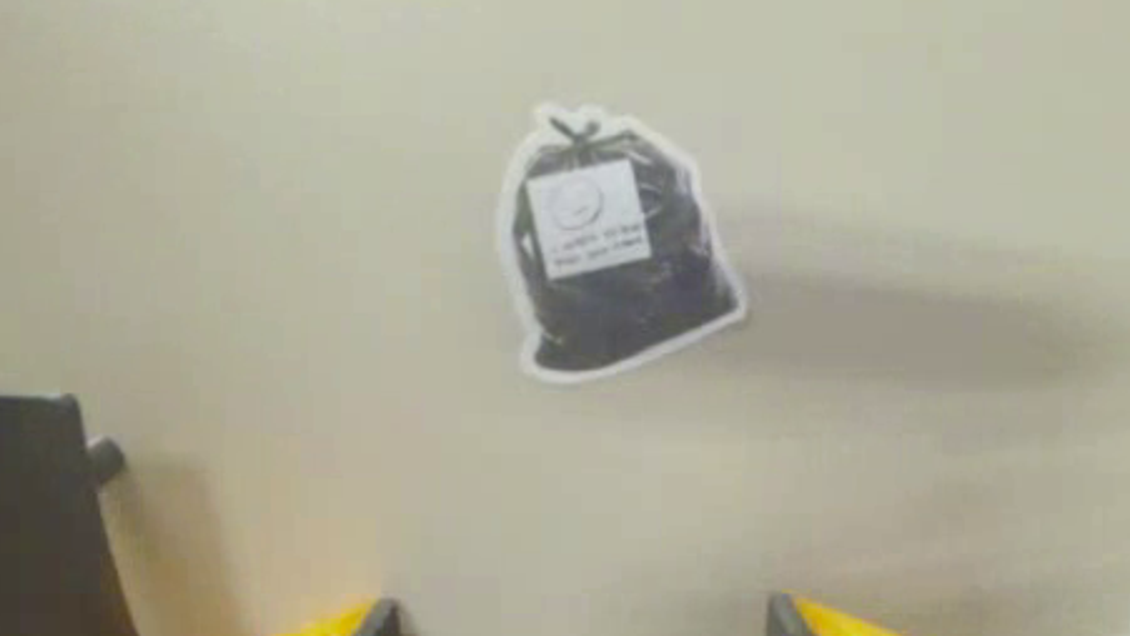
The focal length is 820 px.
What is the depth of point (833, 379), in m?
0.14
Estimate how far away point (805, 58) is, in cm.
13.1
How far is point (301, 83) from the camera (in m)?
0.12
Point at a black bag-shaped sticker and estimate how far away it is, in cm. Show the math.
Position in the image: (632, 294)
Edges: (506, 252), (709, 219)
Apparent size = sqrt((709 - 506)^2 + (252 - 219)^2) = 206 px
True size ≈ 3.3 cm
Depth = focal length * true size / apparent size = 820 * 3.3 / 206 = 13.1 cm
